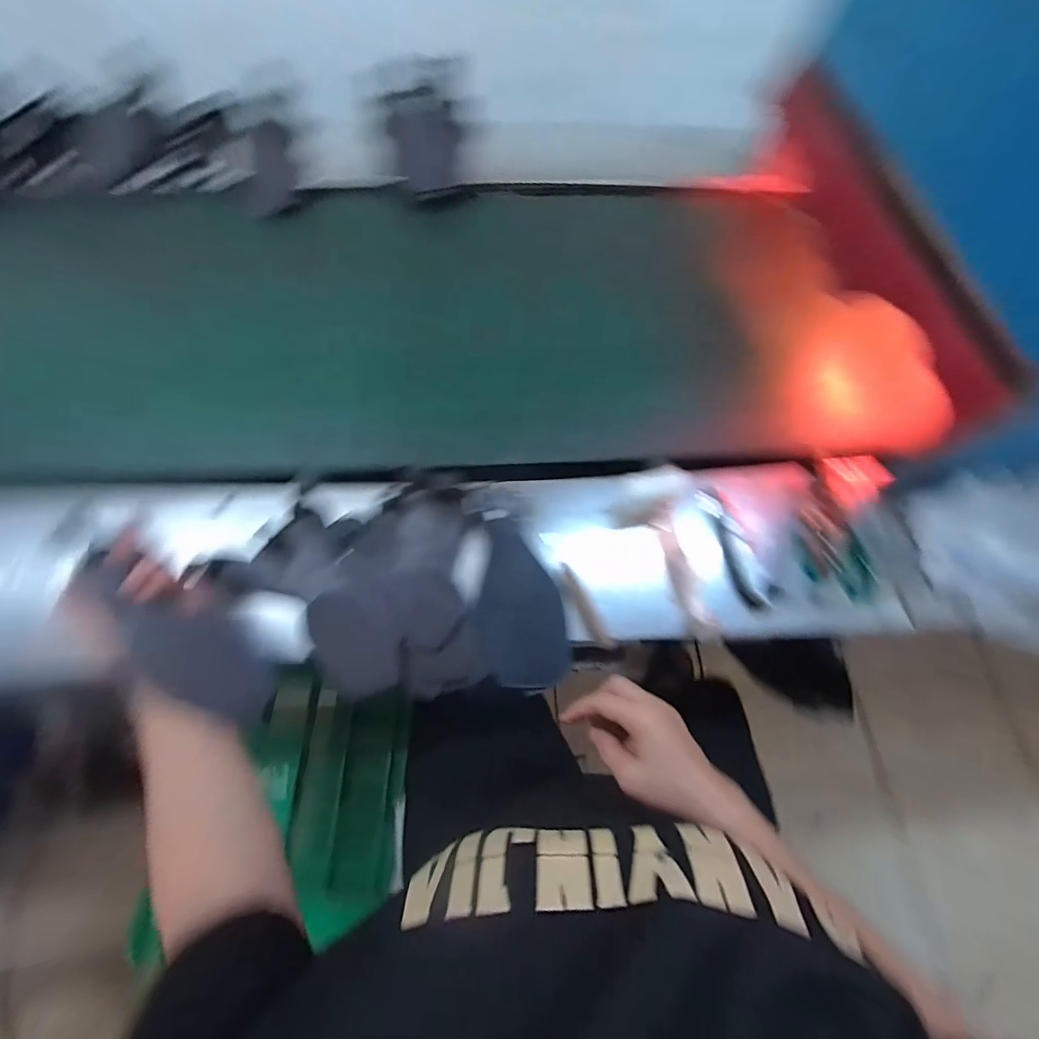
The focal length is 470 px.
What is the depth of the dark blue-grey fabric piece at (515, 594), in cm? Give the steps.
Edges: (500, 519), (532, 691)
True size ~ 18.9 cm
Size in pixels = sqrt((532 - 500)**2 + (691 - 519)**2) = 175 px
Distance from the camera = focal length * true size / size in pixels = 470 * 18.9 / 175 = 50.8 cm
